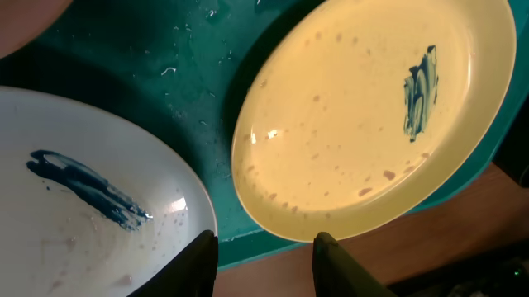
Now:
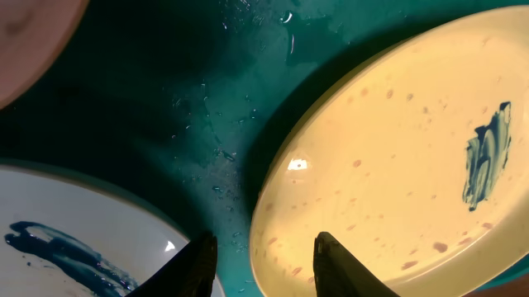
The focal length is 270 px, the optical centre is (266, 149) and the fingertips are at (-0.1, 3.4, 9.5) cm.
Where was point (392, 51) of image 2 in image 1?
out of view
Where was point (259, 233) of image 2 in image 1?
[238, 163]
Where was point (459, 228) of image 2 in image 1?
[403, 157]
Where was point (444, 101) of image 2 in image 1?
[383, 44]
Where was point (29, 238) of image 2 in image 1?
[46, 164]
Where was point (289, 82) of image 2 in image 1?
[258, 27]
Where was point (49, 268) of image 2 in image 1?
[65, 192]
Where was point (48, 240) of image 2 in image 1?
[62, 167]
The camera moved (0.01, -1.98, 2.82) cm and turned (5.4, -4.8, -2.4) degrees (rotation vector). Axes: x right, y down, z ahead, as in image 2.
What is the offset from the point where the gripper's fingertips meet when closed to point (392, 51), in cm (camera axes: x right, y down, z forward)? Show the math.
Match in image 1: out of view, so can't triangulate
Depth by eye ≈ 9.6 cm
Right of the camera = (x − centre x) × depth ÷ focal length = (392 − 266) × 9.6 ÷ 270 = 4.5 cm
Down from the camera = (y − centre y) × depth ÷ focal length = (51 − 149) × 9.6 ÷ 270 = -3.5 cm
From the fingertips = (right, down, depth) − fingertips = (4.5, -3.5, 9.6) − (-0.1, 3.4, 9.5) = (4.6, -6.9, 0.1) cm
Between the fingers? no
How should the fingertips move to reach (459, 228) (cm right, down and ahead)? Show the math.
Match in image 1: (403, 157)
Lens distortion: small
With the camera's turn undone = (403, 157) rotated by (-5.4, 4.8, 2.4) degrees = (433, 190)
Disparity in y = 190 − 228 = -38 px
Pixels from centre = 190 − 149 = 41 px
Depth = (focal length × move down − pixels from centre × move ahead) ÷ disparity = (270 × (-1.98) − 41 × 2.82) ÷ (-38) = (-534.6 − 115.62) ÷ (-38) = -650.22 ÷ (-38) = 17.1 cm
Right of the camera ≈ 12.5 cm
Down from the camera ≈ 5.1 cm
From the fingertips = (right, down, depth) − fingertips = (12.5, 5.1, 17.1) − (-0.1, 3.4, 9.5) = (12.6, 1.7, 7.6) cm
Between the fingers? no
